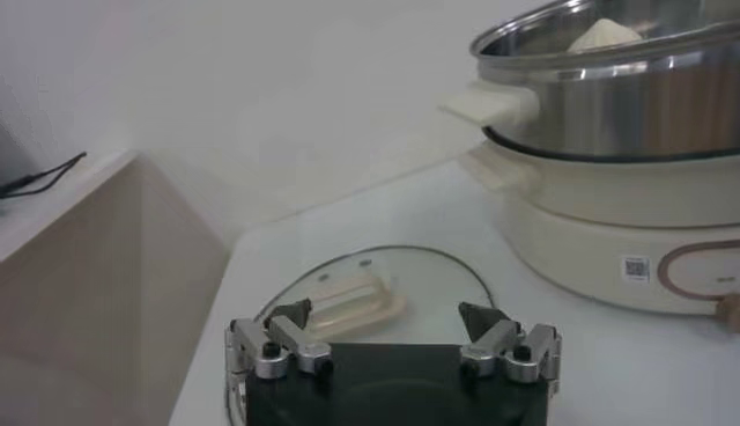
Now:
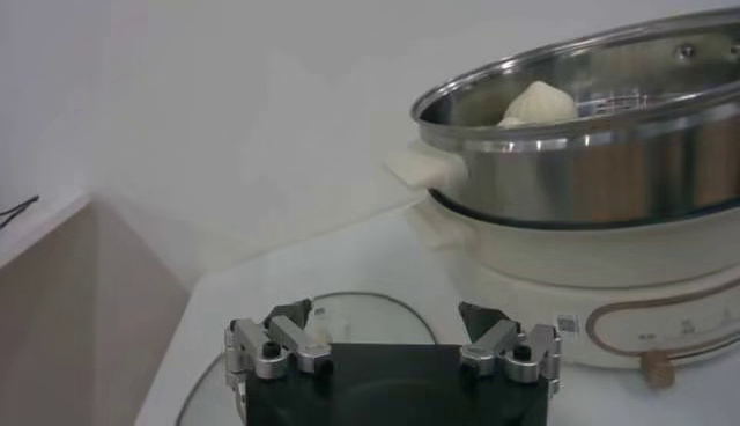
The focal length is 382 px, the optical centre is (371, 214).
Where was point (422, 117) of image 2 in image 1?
[482, 53]
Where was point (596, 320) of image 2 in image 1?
[669, 262]
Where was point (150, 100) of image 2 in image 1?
[191, 54]
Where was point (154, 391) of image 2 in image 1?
[205, 338]
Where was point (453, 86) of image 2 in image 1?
[513, 26]
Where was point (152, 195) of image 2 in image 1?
[193, 152]
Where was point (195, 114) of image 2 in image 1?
[236, 68]
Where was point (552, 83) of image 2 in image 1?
[618, 21]
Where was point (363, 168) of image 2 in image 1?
[403, 125]
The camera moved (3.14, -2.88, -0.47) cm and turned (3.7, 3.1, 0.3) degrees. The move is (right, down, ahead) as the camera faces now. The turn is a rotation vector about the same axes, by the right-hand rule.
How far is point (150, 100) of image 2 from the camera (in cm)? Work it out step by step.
Same point in image 1: (191, 54)
Lens distortion: small
With the camera's turn undone = (191, 54) rotated by (-3.7, -3.1, -0.3) degrees = (169, 79)
Parallax in y = 79 − 100 = -21 px
Pixels from centre = 79 − 214 = -135 px
Depth = (focal length × move down − pixels from centre × move ahead) ÷ parallax = (382 × (-2.88) − (-135) × (-0.47)) ÷ (-21) = (-1100.16 − 63.45) ÷ (-21) = -1163.61 ÷ (-21) = 55.4 cm
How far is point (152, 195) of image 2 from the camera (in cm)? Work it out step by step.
Same point in image 1: (193, 152)
Lens distortion: small
With the camera's turn undone = (193, 152) rotated by (-3.7, -3.1, -0.3) degrees = (169, 177)
Parallax in y = 177 − 195 = -18 px
Pixels from centre = 177 − 214 = -37 px
Depth = (focal length × move down − pixels from centre × move ahead) ÷ parallax = (382 × (-2.88) − (-37) × (-0.47)) ÷ (-18) = (-1100.16 − 17.39) ÷ (-18) = -1117.55 ÷ (-18) = 62.1 cm
